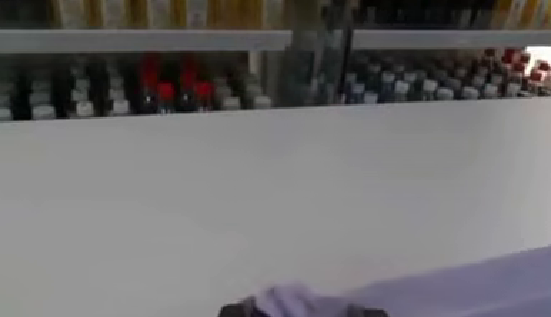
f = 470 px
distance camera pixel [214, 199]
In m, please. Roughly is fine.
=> ~0.32 m
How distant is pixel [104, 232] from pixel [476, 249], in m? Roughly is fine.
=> ~0.23 m
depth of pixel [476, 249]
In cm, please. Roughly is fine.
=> ~30 cm
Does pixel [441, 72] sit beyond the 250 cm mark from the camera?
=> nope
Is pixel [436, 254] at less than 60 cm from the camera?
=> yep
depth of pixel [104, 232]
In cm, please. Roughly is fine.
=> ~28 cm
